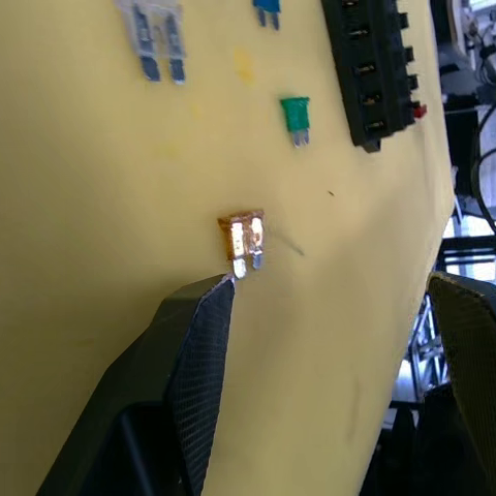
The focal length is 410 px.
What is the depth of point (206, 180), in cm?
11.1
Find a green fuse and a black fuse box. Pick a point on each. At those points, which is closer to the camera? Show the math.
Green fuse: pixel (296, 107), depth: about 15.8 cm
Black fuse box: pixel (371, 56), depth: about 20.5 cm
Depths: 15.8 < 20.5
Answer: green fuse
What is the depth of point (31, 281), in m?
0.070
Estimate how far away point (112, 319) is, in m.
0.082
